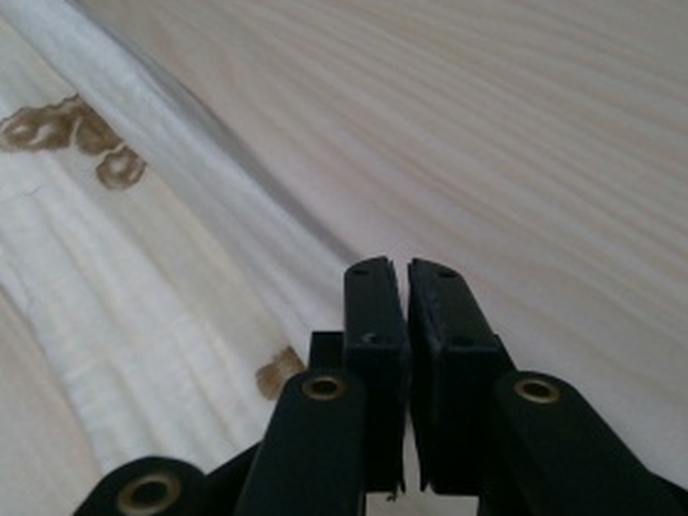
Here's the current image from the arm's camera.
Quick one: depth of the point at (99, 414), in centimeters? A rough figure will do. 15
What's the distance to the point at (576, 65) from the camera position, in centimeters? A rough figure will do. 21
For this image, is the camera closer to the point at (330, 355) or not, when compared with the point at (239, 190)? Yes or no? yes
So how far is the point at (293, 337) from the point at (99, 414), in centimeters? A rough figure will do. 6
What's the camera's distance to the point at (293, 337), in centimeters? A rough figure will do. 16
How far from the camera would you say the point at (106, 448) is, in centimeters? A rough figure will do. 15
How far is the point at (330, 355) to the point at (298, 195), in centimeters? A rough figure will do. 11
